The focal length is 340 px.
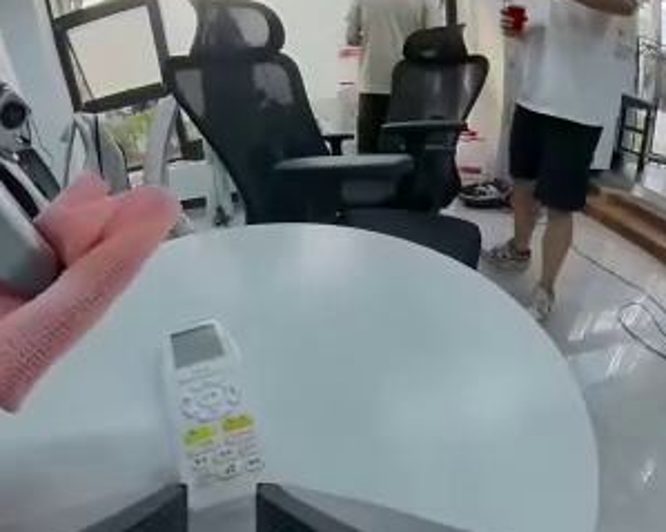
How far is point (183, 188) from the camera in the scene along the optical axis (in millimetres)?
2812

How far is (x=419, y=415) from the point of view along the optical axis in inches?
7.64

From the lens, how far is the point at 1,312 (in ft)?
0.307

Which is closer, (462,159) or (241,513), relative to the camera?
(241,513)

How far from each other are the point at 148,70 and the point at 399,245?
3108mm

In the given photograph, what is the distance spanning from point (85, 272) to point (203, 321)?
0.168 m

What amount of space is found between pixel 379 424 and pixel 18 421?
257mm

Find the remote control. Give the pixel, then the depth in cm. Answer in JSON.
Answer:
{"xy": [212, 404], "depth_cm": 17.5}

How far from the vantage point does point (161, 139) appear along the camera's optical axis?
938 mm

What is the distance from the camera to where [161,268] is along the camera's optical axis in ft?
1.205

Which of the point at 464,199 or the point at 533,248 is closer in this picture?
the point at 533,248

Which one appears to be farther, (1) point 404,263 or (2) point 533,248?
(2) point 533,248

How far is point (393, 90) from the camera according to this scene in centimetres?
168.8

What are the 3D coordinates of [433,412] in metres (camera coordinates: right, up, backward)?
(0.063, -0.085, -0.195)

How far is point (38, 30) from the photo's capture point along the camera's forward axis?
1750mm

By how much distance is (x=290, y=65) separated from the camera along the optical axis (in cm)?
107.3

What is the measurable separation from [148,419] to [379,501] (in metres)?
0.148

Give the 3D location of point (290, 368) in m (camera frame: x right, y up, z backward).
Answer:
(-0.027, -0.071, -0.227)
